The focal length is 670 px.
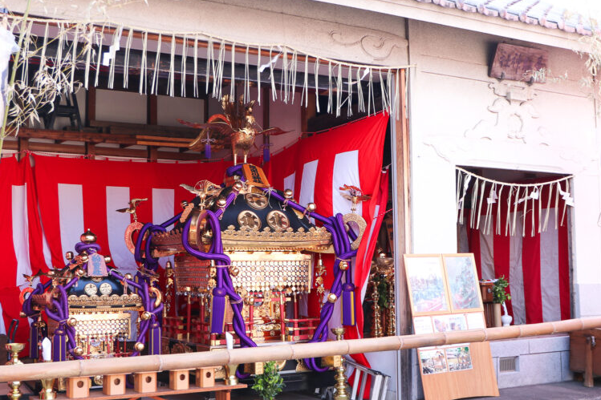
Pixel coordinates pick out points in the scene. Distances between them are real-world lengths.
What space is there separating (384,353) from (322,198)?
74.6 inches

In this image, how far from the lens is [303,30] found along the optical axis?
6136mm

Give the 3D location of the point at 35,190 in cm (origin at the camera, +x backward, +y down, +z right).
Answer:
(-774, -11, -310)

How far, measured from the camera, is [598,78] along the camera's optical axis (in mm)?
7842

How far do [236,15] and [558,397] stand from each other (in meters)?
4.63

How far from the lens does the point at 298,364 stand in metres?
6.74

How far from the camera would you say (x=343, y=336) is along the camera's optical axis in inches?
263

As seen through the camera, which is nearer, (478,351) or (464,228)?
(478,351)

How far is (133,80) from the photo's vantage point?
8612mm

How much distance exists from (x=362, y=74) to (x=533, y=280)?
11.7 ft

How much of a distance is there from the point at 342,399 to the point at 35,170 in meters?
4.38

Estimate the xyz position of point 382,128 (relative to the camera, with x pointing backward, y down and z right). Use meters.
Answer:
(-6.79, -0.72, 0.82)

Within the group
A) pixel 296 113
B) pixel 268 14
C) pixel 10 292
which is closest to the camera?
pixel 268 14

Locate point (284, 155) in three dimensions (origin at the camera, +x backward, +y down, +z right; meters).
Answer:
(-8.54, -0.56, -0.21)

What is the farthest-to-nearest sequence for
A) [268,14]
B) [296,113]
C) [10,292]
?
[296,113] → [10,292] → [268,14]

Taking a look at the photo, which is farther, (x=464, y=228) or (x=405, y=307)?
(x=464, y=228)

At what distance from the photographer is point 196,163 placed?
8880 millimetres

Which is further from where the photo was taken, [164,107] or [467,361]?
[164,107]

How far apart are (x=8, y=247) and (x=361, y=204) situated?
3.97 metres

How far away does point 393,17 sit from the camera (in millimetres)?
6621

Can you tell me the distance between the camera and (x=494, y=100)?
7.17 meters

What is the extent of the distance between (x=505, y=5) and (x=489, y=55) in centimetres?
62

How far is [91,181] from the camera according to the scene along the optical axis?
8.08 meters
